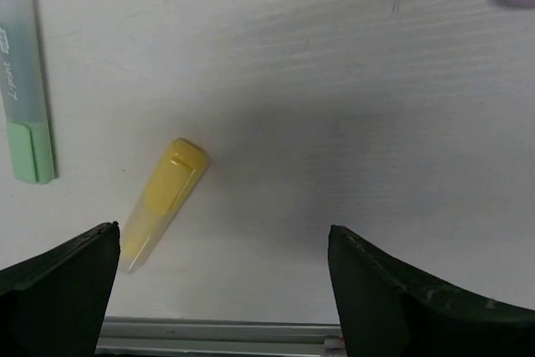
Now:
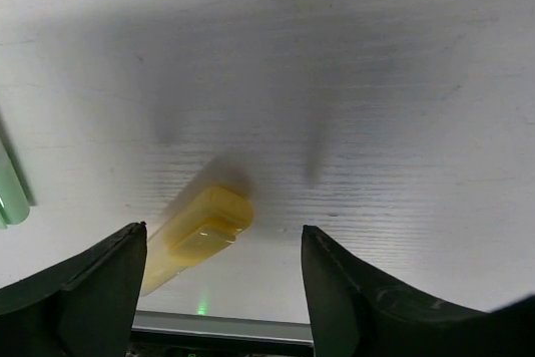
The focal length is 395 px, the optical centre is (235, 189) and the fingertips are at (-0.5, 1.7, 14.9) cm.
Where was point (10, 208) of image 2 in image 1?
[41, 167]
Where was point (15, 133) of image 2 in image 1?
[55, 104]
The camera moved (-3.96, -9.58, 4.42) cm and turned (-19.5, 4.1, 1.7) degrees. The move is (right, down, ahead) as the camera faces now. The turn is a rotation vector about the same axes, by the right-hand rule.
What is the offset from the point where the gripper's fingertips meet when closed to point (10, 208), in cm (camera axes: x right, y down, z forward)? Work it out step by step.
Same point in image 1: (41, 167)
Lens distortion: small
With the camera's turn undone = (41, 167) rotated by (19.5, -4.1, -1.7) degrees = (-16, 27)
Disparity in y = 27 − 208 = -181 px
Pixels from centre = 27 − 189 = -162 px
Depth = (focal length × move down − pixels from centre × move ahead) / disparity = (395 × (-9.58) − (-162) × 4.42) / (-181) = (-3784.1 − (-716.04)) / (-181) = -3068.06 / (-181) = 17.0 cm
Right of the camera ≈ -9.9 cm
Down from the camera ≈ 0.8 cm
From the fingertips = (right, down, depth) − fingertips = (-9.9, 0.8, 17.0) − (-0.5, 1.7, 14.9) = (-9.4, -0.9, 2.1) cm
Is that point where the fingertips would close? no
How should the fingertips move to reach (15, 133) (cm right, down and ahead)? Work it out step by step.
Same point in image 1: (55, 104)
Lens distortion: small
With the camera's turn undone = (55, 104) rotated by (19.5, -4.1, -1.7) degrees = (-16, -54)
Disparity in y = -54 − 133 = -187 px
Pixels from centre = -54 − 189 = -243 px
Depth = (focal length × move down − pixels from centre × move ahead) / disparity = (395 × (-9.58) − (-243) × 4.42) / (-187) = (-3784.1 − (-1074.06)) / (-187) = -2710.04 / (-187) = 14.5 cm
Right of the camera = (x − centre x) × depth / focal length = (15 − 235) × 14.5 / 395 = -8.1 cm
Down from the camera = (y − centre y) × depth / focal length = (133 − 189) × 14.5 / 395 = -2.1 cm
From the fingertips = (right, down, depth) − fingertips = (-8.1, -2.1, 14.5) − (-0.5, 1.7, 14.9) = (-7.6, -3.8, -0.4) cm
Is that point where the fingertips would close? no
